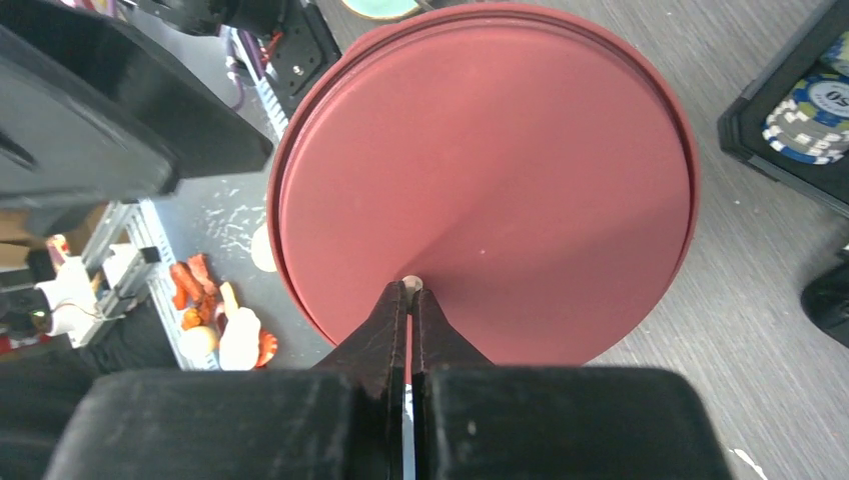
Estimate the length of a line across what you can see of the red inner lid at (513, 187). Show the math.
Actual size ≈ 12.5 cm
Edge pixels: (282, 184), (692, 191)
Size in pixels = sqrt((692 - 282)^2 + (191 - 184)^2) = 410 px
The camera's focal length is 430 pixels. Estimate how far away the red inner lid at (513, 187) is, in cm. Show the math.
Depth = focal length * actual size / size in pixels = 430 * 12.5 / 410 = 13.1 cm
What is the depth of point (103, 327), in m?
0.91
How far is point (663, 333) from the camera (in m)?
0.33
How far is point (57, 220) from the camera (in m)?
0.19
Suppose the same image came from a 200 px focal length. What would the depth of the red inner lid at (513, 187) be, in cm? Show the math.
Depth = focal length * actual size / size in pixels = 200 * 12.5 / 410 = 6.1 cm
